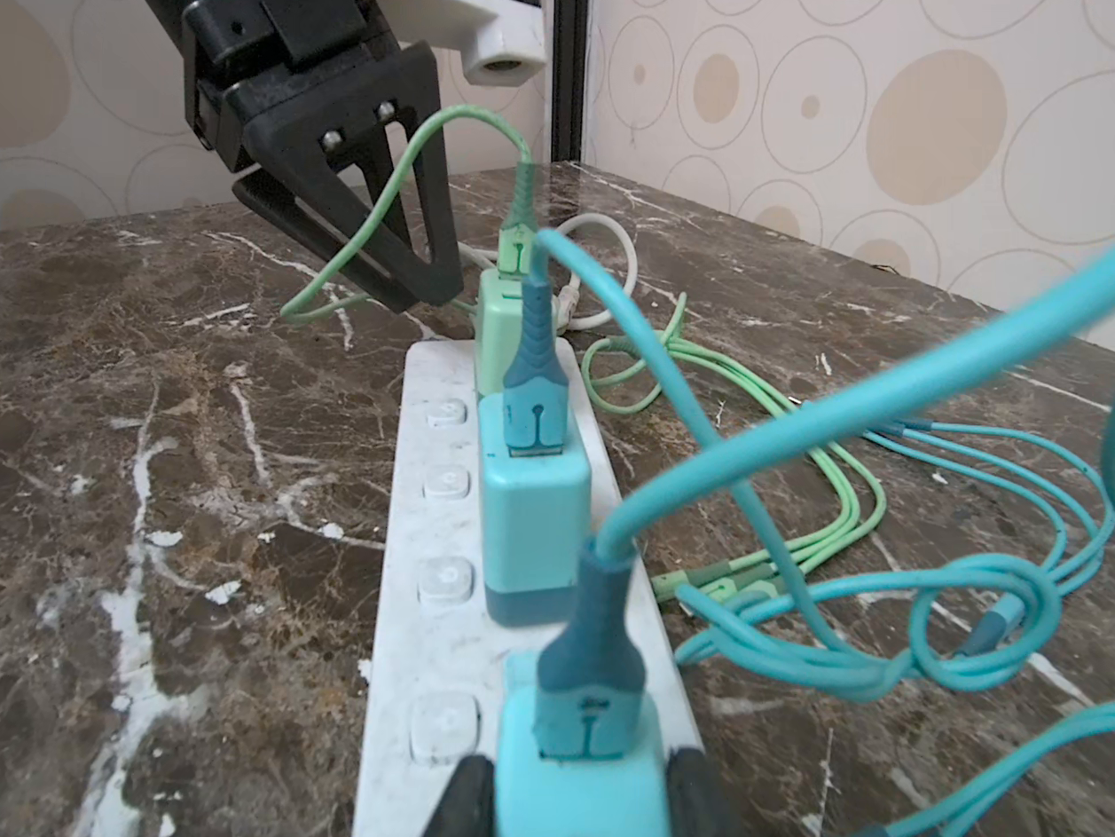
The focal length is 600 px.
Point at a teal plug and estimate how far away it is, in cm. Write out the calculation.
Pixel: (587, 664)
Endpoints: (588, 758), (595, 551)
Size in pixels = √((595 - 588)² + (758 - 551)²) = 207 px
True size ≈ 2.7 cm
Depth = focal length × true size / size in pixels = 600 × 2.7 / 207 = 7.8 cm
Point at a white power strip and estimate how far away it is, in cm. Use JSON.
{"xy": [439, 649], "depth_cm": 14.7}
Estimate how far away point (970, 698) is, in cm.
18.6
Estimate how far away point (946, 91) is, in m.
0.468
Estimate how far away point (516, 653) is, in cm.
13.3
